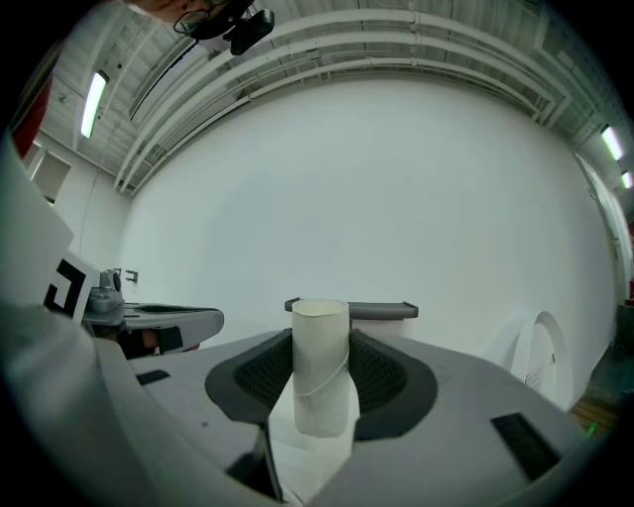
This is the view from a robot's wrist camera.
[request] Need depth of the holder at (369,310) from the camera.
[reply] 293 mm.
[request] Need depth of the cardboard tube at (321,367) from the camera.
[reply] 90 mm.
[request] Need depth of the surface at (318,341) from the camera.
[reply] 91 mm.
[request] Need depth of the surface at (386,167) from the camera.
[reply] 475 mm.
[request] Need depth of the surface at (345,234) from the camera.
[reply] 450 mm.
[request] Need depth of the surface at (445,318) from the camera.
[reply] 322 mm.
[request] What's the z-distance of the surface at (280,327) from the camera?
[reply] 423 mm.
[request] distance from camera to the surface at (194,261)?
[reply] 616 mm.
